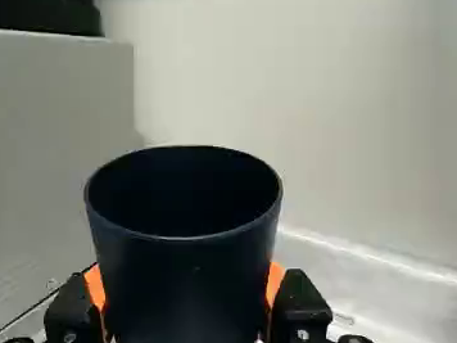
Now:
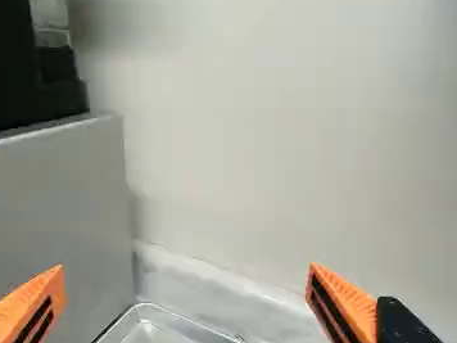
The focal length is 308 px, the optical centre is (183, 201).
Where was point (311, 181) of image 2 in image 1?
[304, 108]
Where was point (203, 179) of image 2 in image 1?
[205, 113]
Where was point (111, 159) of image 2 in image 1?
[122, 83]
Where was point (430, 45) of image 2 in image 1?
out of view
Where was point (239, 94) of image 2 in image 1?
[241, 26]
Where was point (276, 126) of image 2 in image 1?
[274, 56]
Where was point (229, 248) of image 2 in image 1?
hidden
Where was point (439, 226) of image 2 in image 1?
[418, 143]
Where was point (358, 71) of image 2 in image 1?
out of view
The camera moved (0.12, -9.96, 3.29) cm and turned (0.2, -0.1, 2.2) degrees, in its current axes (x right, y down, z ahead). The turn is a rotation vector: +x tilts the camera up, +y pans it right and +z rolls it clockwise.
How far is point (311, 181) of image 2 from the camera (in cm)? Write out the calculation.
In image 1: (304, 108)
Lens distortion: small
Corrected for the turn = (304, 108) rotated by (-0.2, 0.1, -2.2) degrees = (301, 105)
Shift in y = 105 − 181 = -76 px
Pixels from centre = 105 − 201 = -96 px
Depth = (focal length × move down − pixels from centre × move ahead) ÷ shift = (308 × (-9.96) − (-96) × 3.29) ÷ (-76) = (-3067.68 − (-315.84)) ÷ (-76) = -2751.84 ÷ (-76) = 36.2 cm
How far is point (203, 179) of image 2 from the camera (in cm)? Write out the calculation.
In image 1: (205, 113)
Lens distortion: small
Corrected for the turn = (205, 113) rotated by (-0.2, 0.1, -2.2) degrees = (202, 113)
Shift in y = 113 − 179 = -66 px
Pixels from centre = 113 − 201 = -88 px
Depth = (focal length × move down − pixels from centre × move ahead) ÷ shift = (308 × (-9.96) − (-88) × 3.29) ÷ (-66) = (-3067.68 − (-289.52)) ÷ (-66) = -2778.16 ÷ (-66) = 42.1 cm
